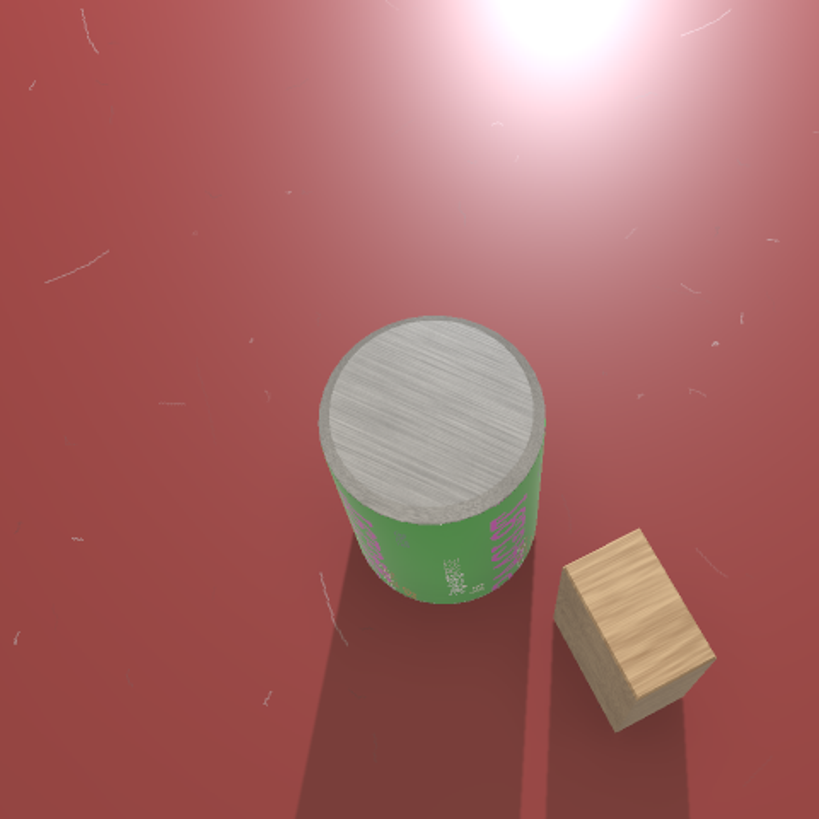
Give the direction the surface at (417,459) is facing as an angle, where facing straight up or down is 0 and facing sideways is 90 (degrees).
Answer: 0
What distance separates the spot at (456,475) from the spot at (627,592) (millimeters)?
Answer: 72
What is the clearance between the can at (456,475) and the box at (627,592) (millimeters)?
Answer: 23
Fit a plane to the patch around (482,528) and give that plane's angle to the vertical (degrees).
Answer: 0
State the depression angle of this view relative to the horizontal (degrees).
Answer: 65
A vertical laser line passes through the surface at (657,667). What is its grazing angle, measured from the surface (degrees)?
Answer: 90
